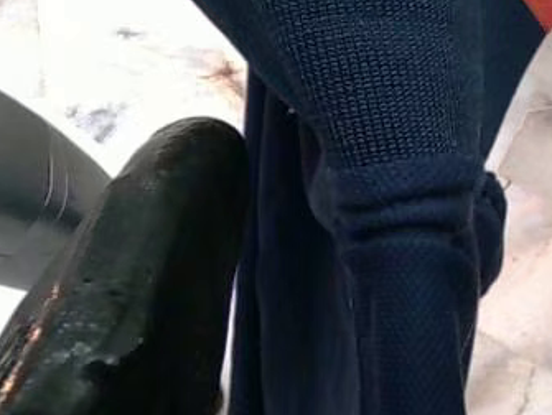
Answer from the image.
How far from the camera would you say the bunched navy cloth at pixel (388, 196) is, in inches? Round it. Depth: 3 in.
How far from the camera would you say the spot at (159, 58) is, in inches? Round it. Depth: 46 in.
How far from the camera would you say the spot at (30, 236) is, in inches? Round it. Depth: 14 in.
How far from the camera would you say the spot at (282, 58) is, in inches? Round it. Depth: 3 in.
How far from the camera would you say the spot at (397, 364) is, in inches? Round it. Depth: 3 in.
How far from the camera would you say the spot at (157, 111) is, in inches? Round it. Depth: 43 in.
